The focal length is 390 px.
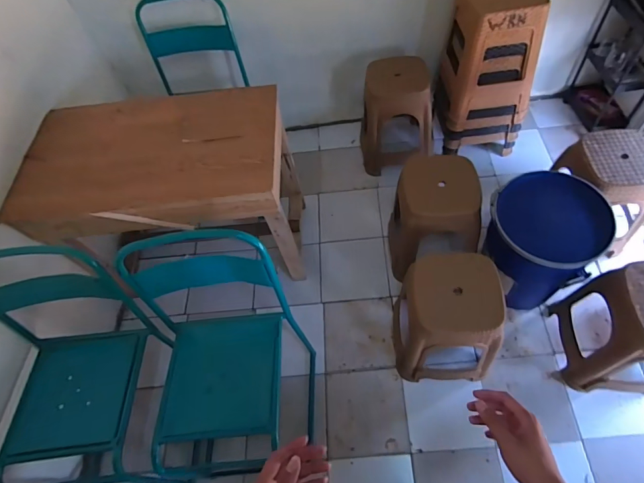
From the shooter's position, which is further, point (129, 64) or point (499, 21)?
point (129, 64)

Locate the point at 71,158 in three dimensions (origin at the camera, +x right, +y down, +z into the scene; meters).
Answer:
(-0.824, -0.275, 1.361)

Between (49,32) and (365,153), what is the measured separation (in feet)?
4.55

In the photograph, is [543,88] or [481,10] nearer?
[481,10]

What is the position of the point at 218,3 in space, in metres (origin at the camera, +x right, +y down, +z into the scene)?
(-0.420, -0.975, 1.630)

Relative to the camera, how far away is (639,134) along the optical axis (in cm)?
134.8

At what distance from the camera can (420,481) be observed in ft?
4.24

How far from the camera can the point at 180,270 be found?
1.14 m

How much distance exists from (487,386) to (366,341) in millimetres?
490

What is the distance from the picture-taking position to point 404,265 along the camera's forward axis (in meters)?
1.53

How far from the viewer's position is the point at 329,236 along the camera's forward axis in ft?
6.16

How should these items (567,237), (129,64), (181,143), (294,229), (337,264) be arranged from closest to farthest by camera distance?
1. (567,237)
2. (181,143)
3. (294,229)
4. (337,264)
5. (129,64)

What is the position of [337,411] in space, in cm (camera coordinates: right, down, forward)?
(6.2, 64.4, 146.5)

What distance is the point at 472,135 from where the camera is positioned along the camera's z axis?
1.84 meters

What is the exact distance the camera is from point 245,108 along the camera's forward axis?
4.467 feet

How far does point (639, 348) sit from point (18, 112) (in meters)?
2.22

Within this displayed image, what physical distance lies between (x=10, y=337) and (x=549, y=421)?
176.7cm

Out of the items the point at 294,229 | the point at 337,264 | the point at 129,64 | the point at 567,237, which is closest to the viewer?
the point at 567,237

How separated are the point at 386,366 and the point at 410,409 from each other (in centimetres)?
17.5

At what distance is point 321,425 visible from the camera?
4.793 feet

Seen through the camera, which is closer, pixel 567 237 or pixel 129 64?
pixel 567 237

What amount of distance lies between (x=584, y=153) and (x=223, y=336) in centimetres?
139.4

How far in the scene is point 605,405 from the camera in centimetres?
131.9
